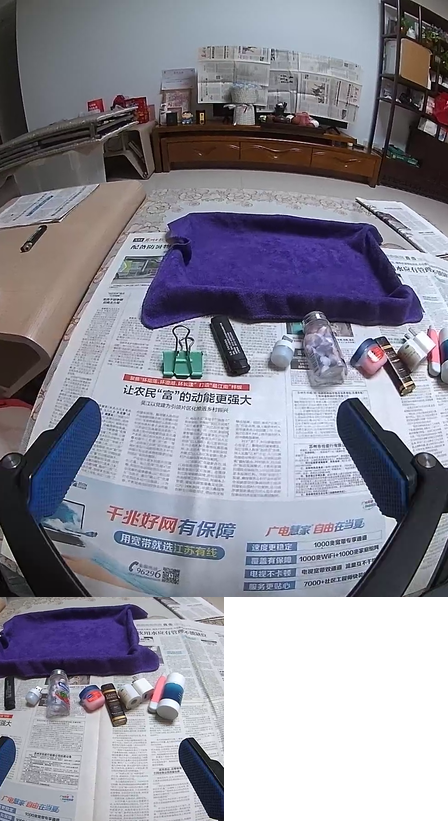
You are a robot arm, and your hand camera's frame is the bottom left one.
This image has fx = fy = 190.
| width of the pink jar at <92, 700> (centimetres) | 4.0 |
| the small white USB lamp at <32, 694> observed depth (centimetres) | 32.2 |
